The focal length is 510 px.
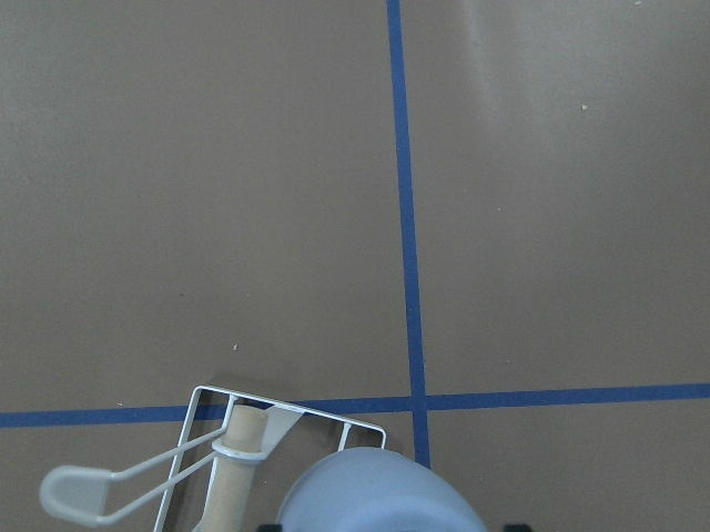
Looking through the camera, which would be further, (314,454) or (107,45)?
(107,45)

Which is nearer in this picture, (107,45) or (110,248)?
(110,248)

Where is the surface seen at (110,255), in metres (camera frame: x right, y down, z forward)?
(-0.179, -0.009, 0.376)

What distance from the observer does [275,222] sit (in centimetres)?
37.9

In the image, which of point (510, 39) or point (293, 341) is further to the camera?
point (510, 39)

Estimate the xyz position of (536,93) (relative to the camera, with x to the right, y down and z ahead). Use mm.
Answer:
(139, -134, 395)

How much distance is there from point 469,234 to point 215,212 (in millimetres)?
188

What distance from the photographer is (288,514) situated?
171 millimetres

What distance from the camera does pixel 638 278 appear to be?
1.211 feet

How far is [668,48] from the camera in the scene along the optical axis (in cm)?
40.2

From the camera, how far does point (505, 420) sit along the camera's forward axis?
13.89 inches

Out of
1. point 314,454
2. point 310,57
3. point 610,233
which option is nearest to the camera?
point 314,454

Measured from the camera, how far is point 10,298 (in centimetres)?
37.1

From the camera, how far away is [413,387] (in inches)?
14.07

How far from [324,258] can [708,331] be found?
0.908 ft

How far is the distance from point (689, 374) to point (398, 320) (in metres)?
0.205

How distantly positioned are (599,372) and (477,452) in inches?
4.01

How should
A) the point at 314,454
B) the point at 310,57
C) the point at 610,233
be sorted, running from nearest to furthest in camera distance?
the point at 314,454, the point at 610,233, the point at 310,57

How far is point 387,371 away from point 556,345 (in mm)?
120

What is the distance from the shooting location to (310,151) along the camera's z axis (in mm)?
389

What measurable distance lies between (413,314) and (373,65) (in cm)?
19.5

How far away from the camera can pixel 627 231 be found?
1.232 feet

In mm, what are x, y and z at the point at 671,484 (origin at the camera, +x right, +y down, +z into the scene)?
(213, 146, 344)
